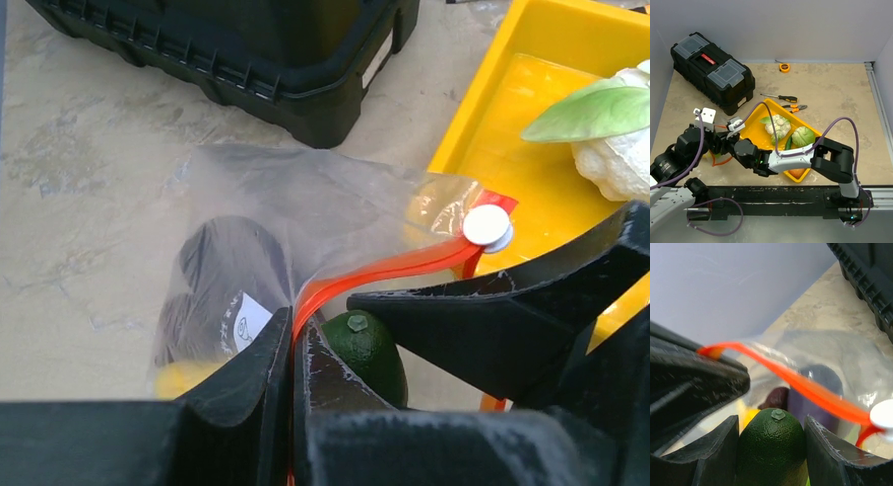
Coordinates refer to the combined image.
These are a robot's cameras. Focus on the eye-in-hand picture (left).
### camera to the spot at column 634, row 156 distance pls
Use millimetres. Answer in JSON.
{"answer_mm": 290}

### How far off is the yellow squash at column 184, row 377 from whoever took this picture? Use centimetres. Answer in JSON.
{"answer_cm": 36.0}

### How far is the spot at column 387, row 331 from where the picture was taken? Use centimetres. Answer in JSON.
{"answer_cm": 17.7}

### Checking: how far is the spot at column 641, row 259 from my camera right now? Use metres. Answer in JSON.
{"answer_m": 0.106}

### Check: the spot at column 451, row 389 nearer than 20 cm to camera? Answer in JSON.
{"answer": false}

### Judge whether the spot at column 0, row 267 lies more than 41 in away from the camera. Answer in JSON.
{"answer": false}

